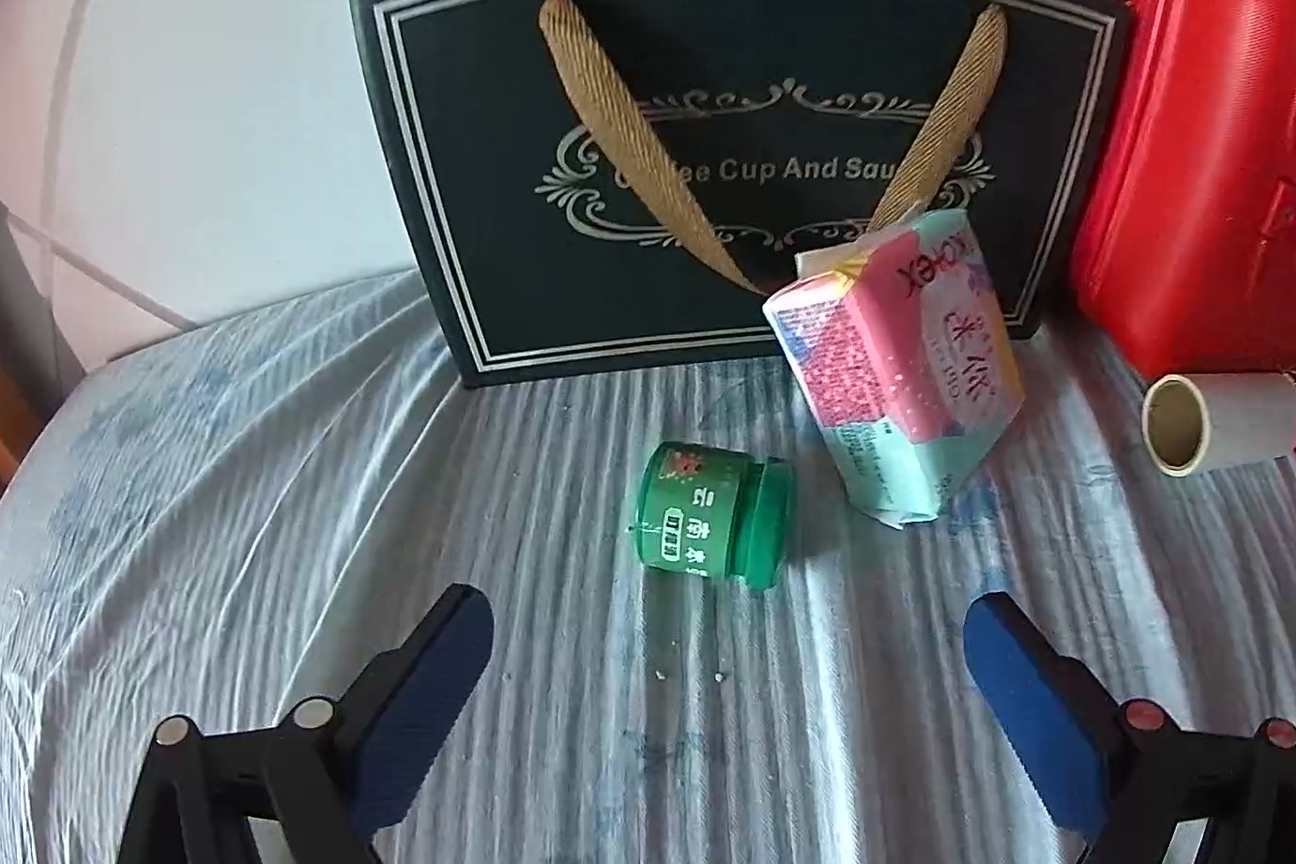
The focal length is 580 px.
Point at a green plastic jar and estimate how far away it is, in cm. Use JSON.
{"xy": [714, 510], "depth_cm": 16.1}
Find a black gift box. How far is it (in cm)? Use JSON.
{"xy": [787, 53], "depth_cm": 15.4}
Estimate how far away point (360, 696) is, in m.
0.067
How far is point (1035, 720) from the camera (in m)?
0.075
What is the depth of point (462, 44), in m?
0.135
